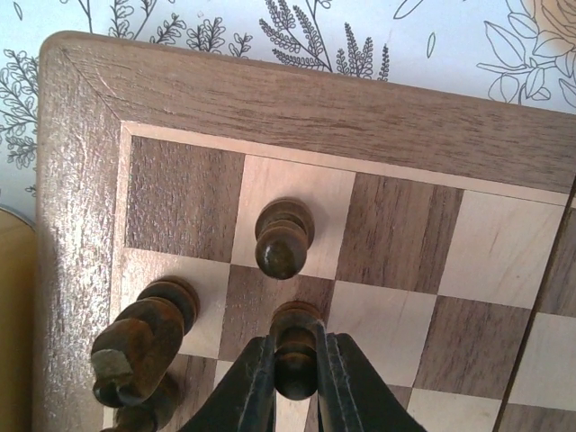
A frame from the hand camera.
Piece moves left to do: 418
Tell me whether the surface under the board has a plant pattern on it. Yes, it is printed with leaves and other plant drawings.
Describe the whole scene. A wooden chessboard with light and dark squares and a brown frame sits on a white surface printed with plant drawings. Several dark brown wooden chess pieces stand near the board's left corner, and black gripper fingers reach in from the bottom around one of them. Part of a yellowish object shows at the left edge.
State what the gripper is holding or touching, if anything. The gripper's dark fingers are closed around a dark brown wooden chess piece.
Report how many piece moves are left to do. 418 piece moves
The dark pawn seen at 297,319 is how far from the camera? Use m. The dark pawn seen at 297,319 has a depth from the camera of 0.101 m.
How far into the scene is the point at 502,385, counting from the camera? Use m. In this image, the depth of the point at 502,385 is roughly 0.115 m.
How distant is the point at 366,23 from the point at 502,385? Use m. Between the point at 502,385 and the point at 366,23, the distance is 0.118 m.
